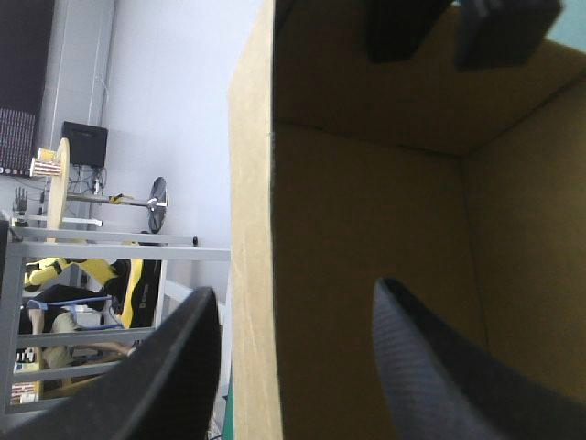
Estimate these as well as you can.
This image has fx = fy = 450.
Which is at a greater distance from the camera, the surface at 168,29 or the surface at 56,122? The surface at 56,122 sits farther back.
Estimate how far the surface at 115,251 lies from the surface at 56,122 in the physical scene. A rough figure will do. About 4.1 m.
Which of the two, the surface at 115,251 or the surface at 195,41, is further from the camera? That's the surface at 195,41.
